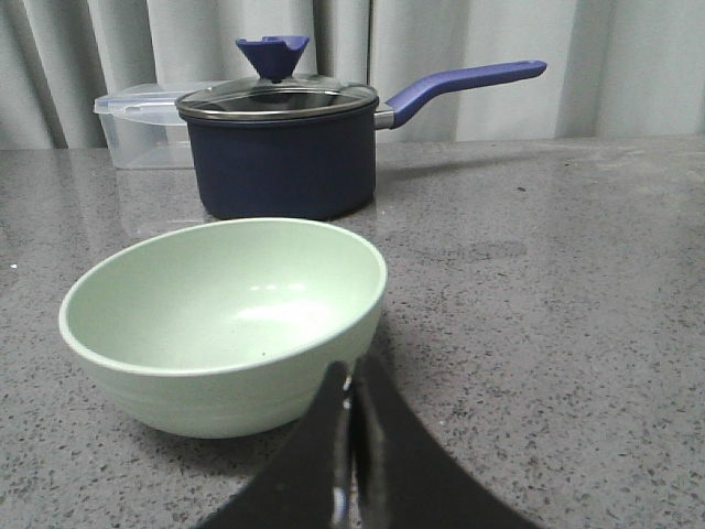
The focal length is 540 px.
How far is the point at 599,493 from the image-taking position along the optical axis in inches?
7.61

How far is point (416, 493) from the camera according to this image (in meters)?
0.07

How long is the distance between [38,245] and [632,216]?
45.9cm

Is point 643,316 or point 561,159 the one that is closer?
point 643,316

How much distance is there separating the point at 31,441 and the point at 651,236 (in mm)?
393

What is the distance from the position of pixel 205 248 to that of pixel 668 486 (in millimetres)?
231

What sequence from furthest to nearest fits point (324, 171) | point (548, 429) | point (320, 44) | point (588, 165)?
point (320, 44)
point (588, 165)
point (324, 171)
point (548, 429)

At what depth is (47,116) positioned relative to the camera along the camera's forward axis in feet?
2.36

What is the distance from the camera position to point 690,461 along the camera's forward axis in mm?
204

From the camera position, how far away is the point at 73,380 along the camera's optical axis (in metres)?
0.27

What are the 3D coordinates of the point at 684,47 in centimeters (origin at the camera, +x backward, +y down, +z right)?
(-61.1, -22.8, 37.5)

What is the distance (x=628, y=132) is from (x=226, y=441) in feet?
2.06

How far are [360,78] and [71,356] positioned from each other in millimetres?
468

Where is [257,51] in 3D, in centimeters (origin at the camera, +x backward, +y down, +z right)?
(-42.9, -15.8, -7.2)

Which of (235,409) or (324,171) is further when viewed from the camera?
(324,171)

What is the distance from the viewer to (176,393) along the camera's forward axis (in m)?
0.18

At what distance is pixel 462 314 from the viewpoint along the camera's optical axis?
30.4 centimetres

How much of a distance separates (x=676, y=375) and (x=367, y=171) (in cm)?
27.8

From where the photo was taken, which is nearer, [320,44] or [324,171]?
[324,171]

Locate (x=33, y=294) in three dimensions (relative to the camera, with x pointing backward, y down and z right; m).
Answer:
(-0.348, 0.027, -0.200)

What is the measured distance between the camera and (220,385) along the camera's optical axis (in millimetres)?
178

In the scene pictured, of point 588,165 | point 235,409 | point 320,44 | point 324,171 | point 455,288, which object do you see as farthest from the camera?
point 320,44

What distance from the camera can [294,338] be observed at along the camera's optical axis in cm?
28.4
